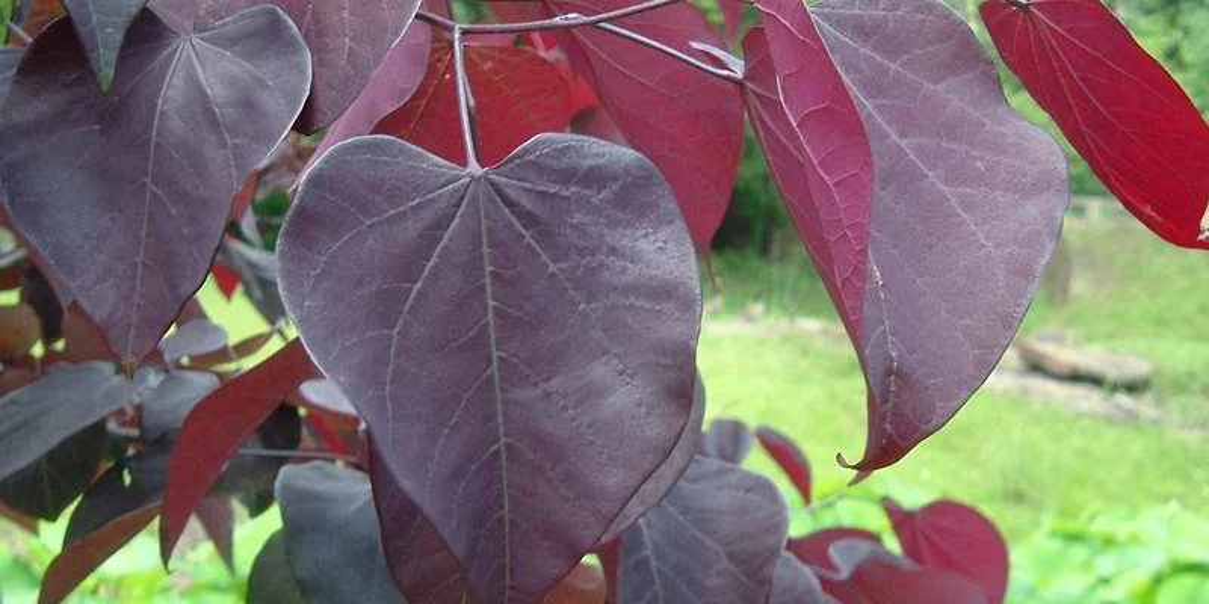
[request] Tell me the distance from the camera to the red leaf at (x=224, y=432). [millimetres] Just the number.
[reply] 433
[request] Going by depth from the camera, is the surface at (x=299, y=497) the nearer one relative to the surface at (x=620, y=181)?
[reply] no
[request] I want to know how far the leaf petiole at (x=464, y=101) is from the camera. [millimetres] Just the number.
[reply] 396
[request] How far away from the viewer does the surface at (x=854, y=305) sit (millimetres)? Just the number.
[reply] 347
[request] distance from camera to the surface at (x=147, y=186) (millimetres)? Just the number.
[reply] 366
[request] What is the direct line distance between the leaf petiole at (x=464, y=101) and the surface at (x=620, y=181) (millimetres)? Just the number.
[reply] 52
